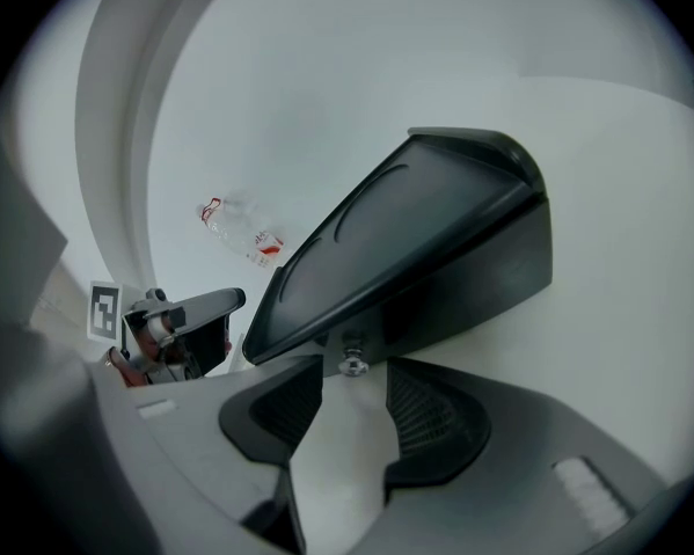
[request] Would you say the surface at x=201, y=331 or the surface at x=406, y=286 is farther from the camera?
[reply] the surface at x=201, y=331
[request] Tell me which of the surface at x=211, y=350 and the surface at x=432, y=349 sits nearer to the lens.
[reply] the surface at x=432, y=349
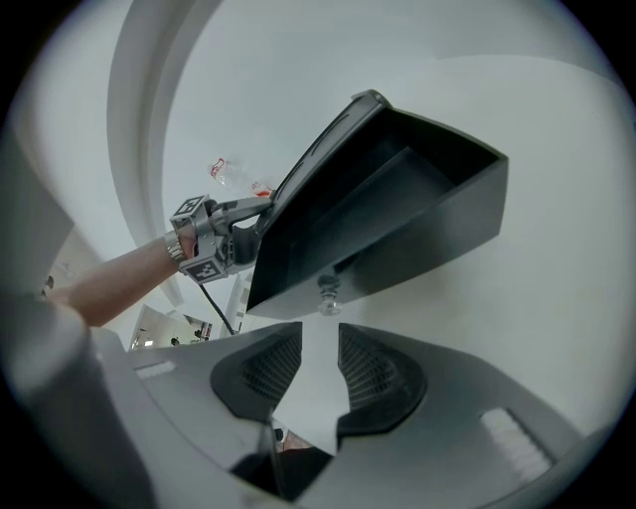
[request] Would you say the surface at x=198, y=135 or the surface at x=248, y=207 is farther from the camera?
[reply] the surface at x=198, y=135
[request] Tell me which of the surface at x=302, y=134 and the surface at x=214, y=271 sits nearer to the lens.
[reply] the surface at x=214, y=271
